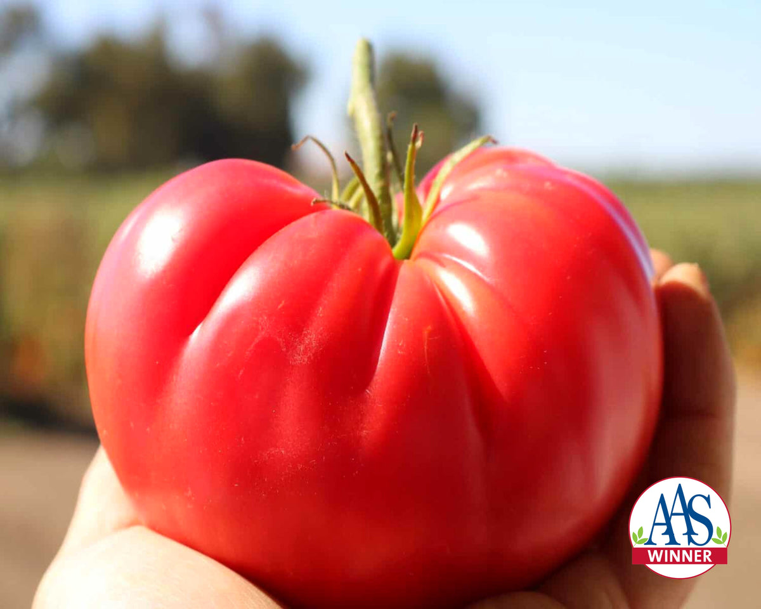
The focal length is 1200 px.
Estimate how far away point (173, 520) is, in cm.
22.8
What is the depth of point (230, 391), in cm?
21.4
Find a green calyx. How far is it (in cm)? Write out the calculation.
Position in the image: (383, 165)
Opposite edges: (359, 40), (409, 255)
Size in pixels = sqrt((409 - 359)**2 + (255 - 40)**2) = 221 px
Physical size ~ 4.5 cm
Depth = focal length * physical size / size in pixels = 1200 * 4.5 / 221 = 24.4 cm
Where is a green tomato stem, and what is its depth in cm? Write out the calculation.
Position in the image: (370, 136)
Opposite edges: (357, 42), (392, 245)
Size in pixels = sqrt((392 - 357)**2 + (245 - 42)**2) = 206 px
Physical size ~ 4.3 cm
Depth = focal length * physical size / size in pixels = 1200 * 4.3 / 206 = 25.0 cm
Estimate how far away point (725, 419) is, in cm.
27.5
